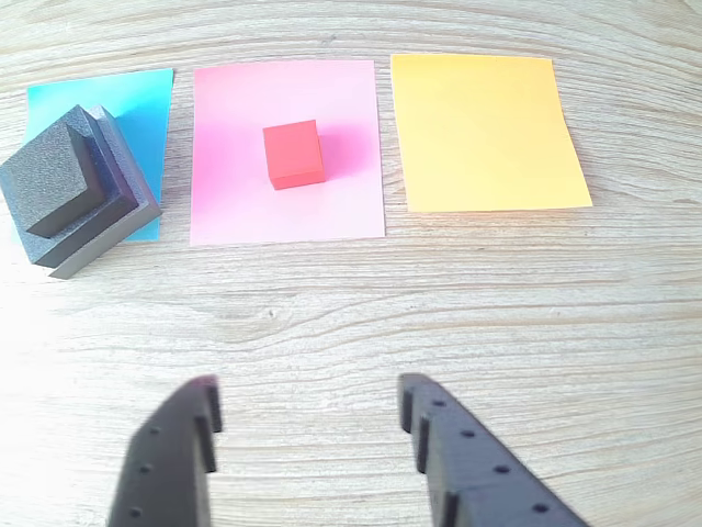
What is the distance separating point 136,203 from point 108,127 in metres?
0.077

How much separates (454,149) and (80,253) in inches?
12.94

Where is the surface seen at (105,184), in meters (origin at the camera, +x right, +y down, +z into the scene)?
(-0.192, -0.066, 0.302)

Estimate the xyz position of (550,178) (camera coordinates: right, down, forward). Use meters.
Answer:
(0.177, -0.080, 0.337)

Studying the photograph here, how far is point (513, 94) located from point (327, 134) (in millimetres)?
179

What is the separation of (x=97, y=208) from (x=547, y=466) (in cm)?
40.0

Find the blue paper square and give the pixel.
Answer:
(137, 99)

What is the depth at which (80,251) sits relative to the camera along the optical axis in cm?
30.7

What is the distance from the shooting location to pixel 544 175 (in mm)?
338

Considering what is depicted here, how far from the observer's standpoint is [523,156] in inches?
13.49

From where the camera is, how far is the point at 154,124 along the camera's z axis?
353 mm

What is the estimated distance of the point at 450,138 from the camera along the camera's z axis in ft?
1.140

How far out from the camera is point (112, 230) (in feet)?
1.028

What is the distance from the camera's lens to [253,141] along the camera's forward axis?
354 millimetres

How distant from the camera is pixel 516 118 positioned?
1.157ft
